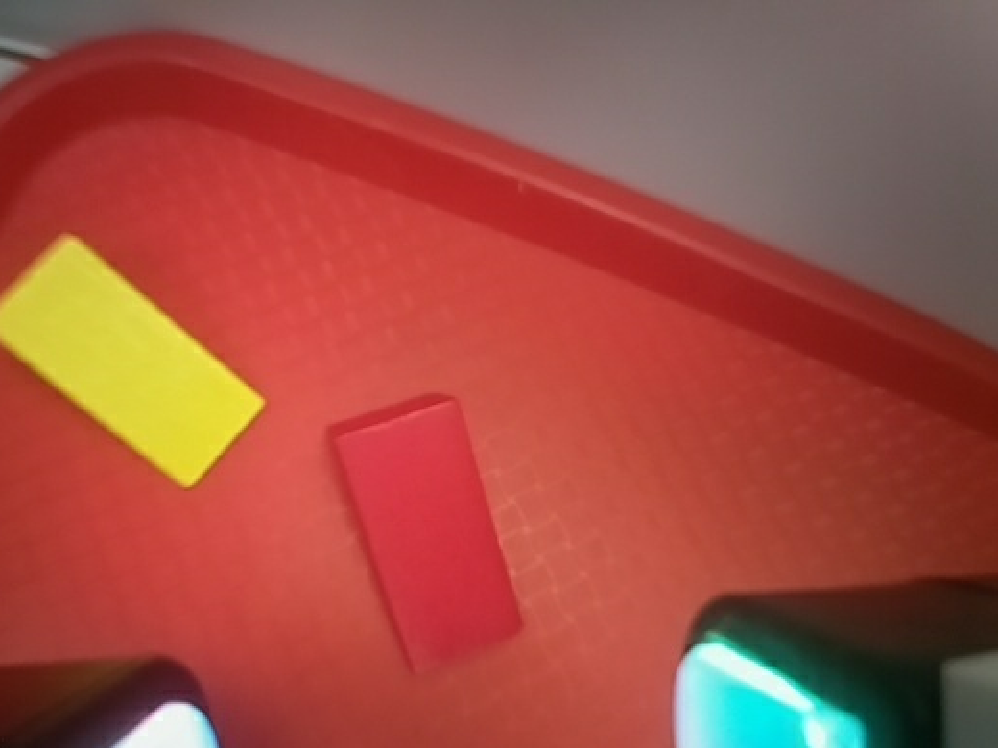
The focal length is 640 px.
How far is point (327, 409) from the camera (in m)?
0.161
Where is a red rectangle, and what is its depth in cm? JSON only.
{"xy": [425, 530], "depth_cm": 14.3}
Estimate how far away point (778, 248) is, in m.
0.161
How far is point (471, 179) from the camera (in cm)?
16.2
